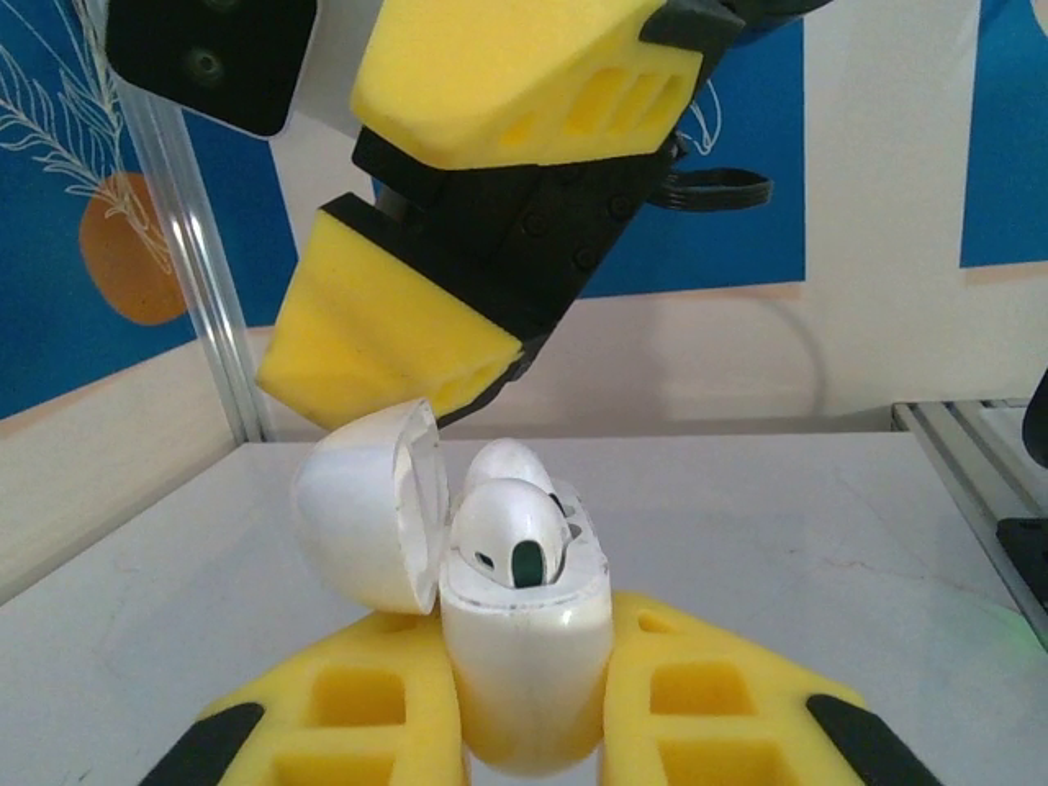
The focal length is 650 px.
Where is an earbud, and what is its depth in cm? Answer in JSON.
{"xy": [508, 524], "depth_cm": 7.1}
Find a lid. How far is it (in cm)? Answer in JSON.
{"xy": [372, 478], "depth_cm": 7.0}
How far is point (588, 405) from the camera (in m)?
0.686
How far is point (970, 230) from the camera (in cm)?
53.5
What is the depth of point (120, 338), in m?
0.658
